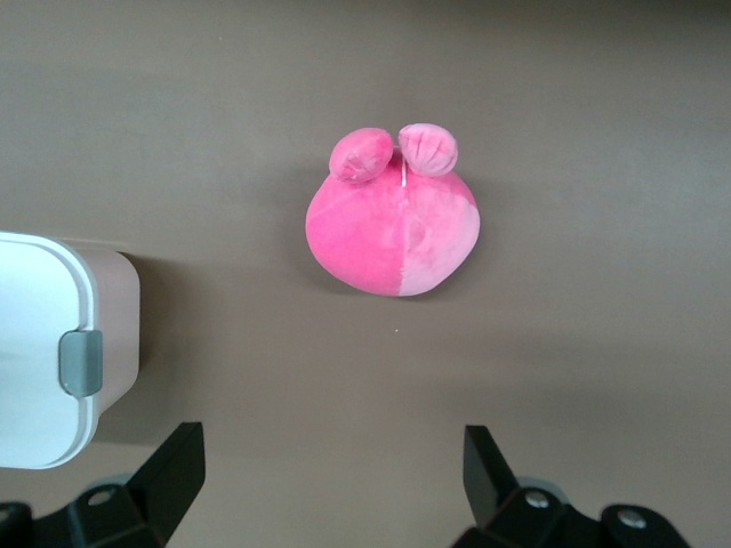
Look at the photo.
1. Say the lid at pixel (49, 336) is blown leftward. Does it drift toward the edge or the middle of the image?
[A] the middle [B] the edge
[B] the edge
2. Were the lid at pixel (49, 336) and the toy at pixel (392, 225) swapped, would the camera then see the toy at pixel (392, 225) to the right or left of the lid at pixel (49, 336)?
[A] left [B] right
[A] left
